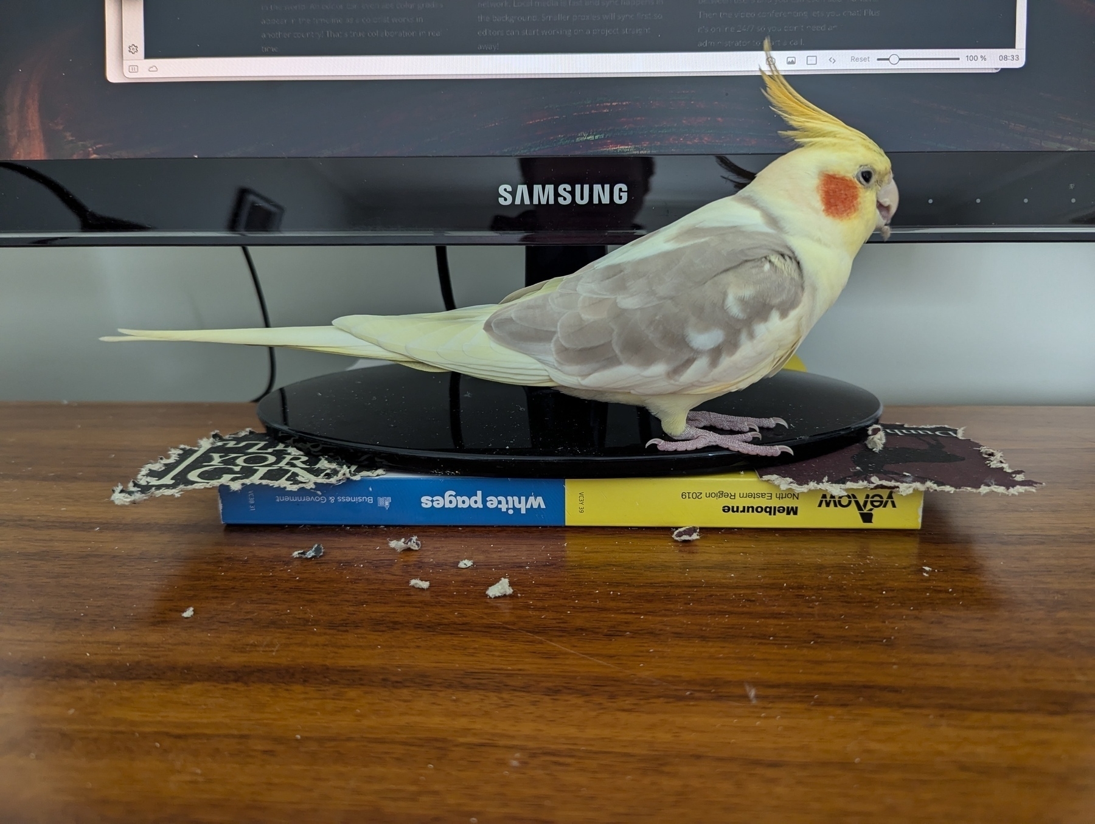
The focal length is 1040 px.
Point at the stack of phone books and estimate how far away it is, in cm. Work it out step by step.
Position in the image: (570, 505)
Opposite edges: (220, 499), (921, 505)
Apparent span = sqrt((921 - 220)**2 + (505 - 499)**2) = 701 px
True span ~ 27.0 cm
Depth = focal length * true span / apparent span = 1040 * 27.0 / 701 = 40.1 cm
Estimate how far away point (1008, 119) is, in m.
0.438
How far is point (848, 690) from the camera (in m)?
0.299
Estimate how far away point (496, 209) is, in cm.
45.1
